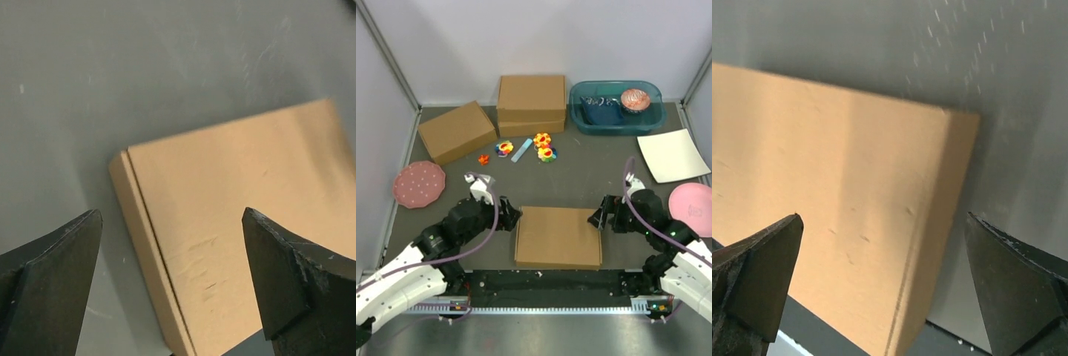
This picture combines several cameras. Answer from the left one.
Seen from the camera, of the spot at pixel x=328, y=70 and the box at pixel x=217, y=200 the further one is the spot at pixel x=328, y=70.
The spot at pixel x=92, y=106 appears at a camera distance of eleven inches.
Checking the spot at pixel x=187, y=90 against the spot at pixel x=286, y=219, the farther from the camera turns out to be the spot at pixel x=187, y=90.
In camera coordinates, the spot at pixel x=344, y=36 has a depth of nineteen inches.
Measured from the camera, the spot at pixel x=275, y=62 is sixteen inches away.
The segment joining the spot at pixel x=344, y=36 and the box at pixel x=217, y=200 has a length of sixteen inches.
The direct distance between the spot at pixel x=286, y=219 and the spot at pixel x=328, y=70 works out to twelve inches.
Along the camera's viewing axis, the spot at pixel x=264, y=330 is five inches out.
